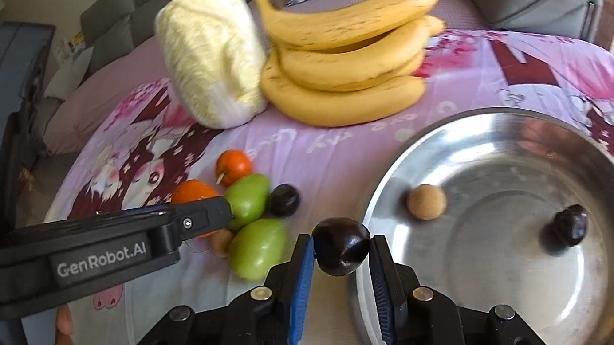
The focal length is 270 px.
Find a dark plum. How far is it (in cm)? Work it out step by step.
Location: (341, 246)
Endpoints: (337, 218), (347, 274)
Size in the image = √((347 − 337)² + (274 − 218)²) = 57 px
Physical size ≈ 2.7 cm
Depth = focal length × physical size ÷ size in the image = 270 × 2.7 ÷ 57 = 12.8 cm
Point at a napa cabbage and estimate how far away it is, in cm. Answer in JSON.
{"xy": [211, 71], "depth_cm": 22.3}
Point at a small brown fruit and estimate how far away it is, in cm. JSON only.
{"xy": [222, 240], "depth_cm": 19.9}
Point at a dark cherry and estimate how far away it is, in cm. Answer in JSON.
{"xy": [566, 226], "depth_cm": 13.8}
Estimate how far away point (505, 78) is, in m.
0.264
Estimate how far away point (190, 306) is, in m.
0.182
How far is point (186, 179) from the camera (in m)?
0.276
